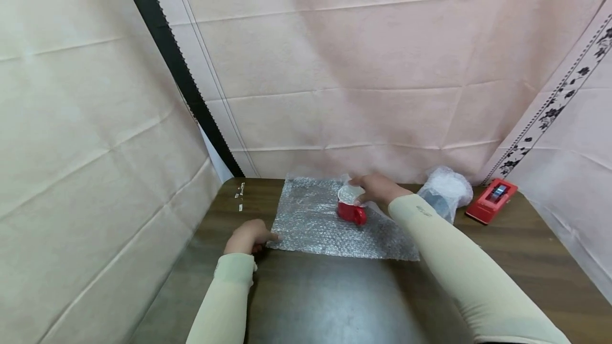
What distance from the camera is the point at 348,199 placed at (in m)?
0.620

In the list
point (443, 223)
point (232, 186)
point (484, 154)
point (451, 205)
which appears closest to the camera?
point (443, 223)

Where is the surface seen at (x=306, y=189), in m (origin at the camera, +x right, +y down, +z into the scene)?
(-0.005, 0.065, 0.790)

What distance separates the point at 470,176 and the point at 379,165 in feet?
0.905

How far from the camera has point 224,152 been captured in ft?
2.475

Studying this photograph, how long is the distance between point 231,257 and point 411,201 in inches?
15.21

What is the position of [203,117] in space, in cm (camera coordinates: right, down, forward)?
(-29.5, -17.2, 64.0)

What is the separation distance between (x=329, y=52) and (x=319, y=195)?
0.463 m

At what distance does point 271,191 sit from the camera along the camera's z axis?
799 millimetres

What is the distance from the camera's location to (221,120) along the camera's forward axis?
25.65 inches

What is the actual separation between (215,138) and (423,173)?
681mm

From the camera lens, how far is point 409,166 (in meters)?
0.743

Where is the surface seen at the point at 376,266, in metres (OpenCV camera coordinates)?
(0.170, 0.258, 0.562)

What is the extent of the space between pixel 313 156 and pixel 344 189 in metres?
0.165

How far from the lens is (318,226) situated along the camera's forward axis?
2.197 feet

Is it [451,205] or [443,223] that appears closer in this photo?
[443,223]

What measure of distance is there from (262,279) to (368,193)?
1.162 feet

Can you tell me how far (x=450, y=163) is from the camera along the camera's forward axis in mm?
687

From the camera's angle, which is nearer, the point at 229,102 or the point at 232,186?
the point at 229,102

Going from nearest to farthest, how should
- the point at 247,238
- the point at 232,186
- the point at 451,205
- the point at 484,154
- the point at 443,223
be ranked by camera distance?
the point at 443,223, the point at 247,238, the point at 451,205, the point at 484,154, the point at 232,186

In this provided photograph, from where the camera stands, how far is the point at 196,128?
0.707m

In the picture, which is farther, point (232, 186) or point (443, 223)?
point (232, 186)

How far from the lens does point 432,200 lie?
649 millimetres
